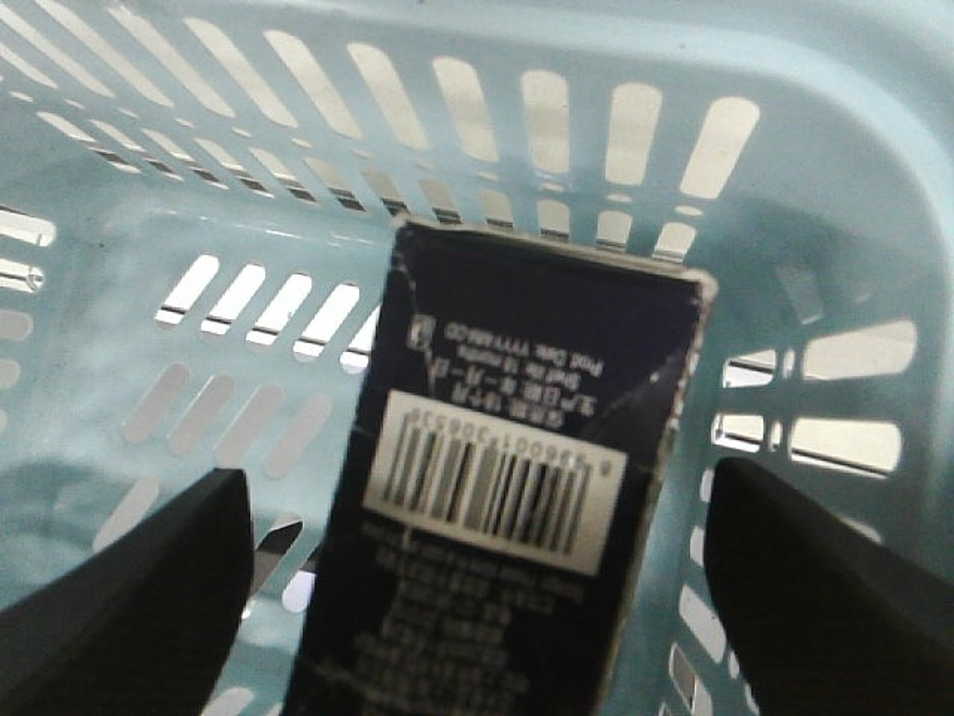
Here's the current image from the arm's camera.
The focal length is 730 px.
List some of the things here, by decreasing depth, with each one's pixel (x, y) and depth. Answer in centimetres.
light blue plastic basket: [196, 228]; 27.1 cm
black box: [519, 406]; 9.2 cm

